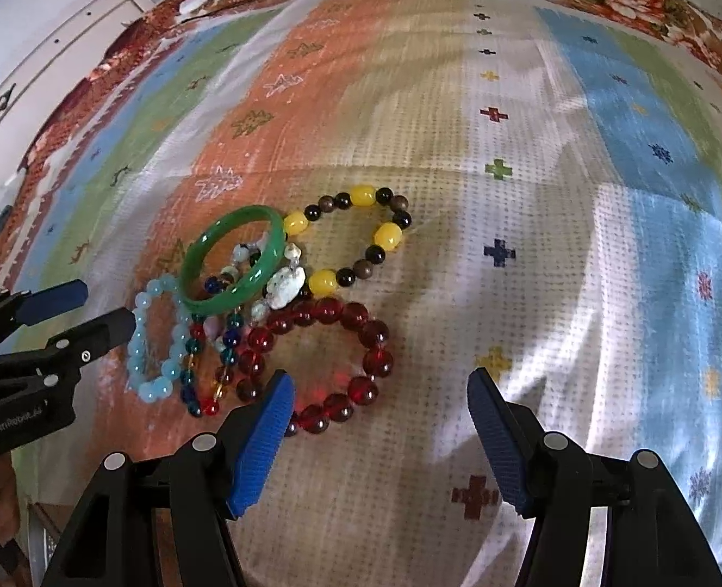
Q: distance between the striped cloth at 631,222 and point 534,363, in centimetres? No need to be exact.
roughly 11 centimetres
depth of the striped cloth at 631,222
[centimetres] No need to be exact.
roughly 14 centimetres
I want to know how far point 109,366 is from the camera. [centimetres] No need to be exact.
roughly 17 centimetres
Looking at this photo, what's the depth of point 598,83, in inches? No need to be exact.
roughly 8 inches
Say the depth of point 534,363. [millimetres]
roughly 128 millimetres
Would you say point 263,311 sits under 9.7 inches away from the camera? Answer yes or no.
yes
